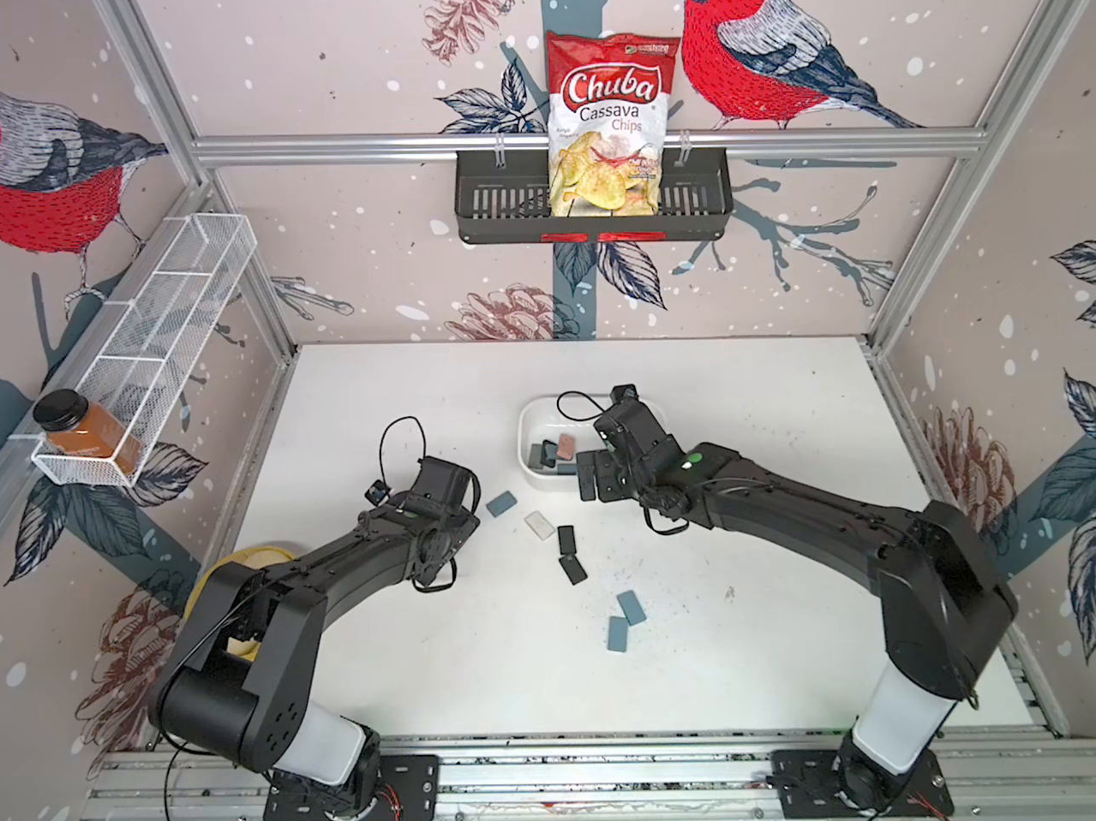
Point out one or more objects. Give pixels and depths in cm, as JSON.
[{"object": "blue eraser", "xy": [631, 608], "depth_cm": 89.3}, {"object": "dark grey eraser", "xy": [572, 569], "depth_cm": 92.5}, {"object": "blue eraser", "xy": [504, 501], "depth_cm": 99.8}, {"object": "Chuba cassava chips bag", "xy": [607, 95], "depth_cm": 86.5}, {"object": "white eraser", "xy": [537, 523], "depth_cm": 97.6}, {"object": "orange spice jar black lid", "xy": [73, 423], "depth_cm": 60.2}]
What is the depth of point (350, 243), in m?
1.112
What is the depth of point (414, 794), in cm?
73.7
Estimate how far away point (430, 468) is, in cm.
74.7
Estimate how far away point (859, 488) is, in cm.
101.8
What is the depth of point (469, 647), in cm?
86.6
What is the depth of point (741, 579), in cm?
92.2
